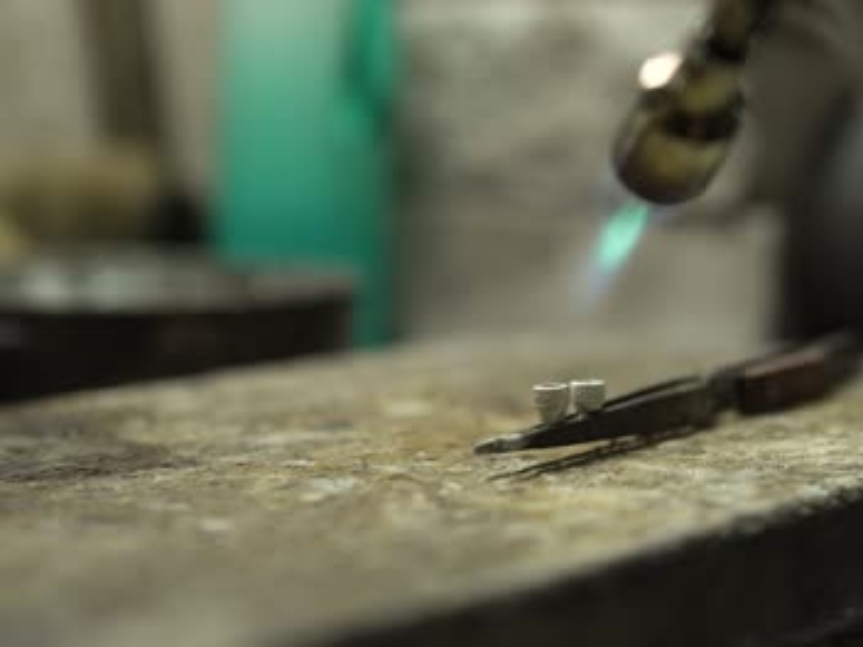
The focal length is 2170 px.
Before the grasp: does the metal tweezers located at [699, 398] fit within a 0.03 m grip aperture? Yes.
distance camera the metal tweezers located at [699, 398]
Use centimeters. 70.6
